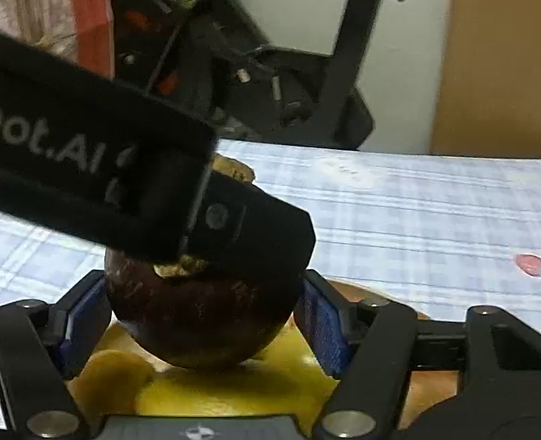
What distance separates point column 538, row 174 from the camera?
0.413 metres
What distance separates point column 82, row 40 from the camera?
1.080 metres
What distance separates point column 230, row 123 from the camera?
1.325 metres
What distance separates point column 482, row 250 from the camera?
0.326 metres
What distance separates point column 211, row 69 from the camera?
1.162 metres
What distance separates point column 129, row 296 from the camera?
0.115 metres
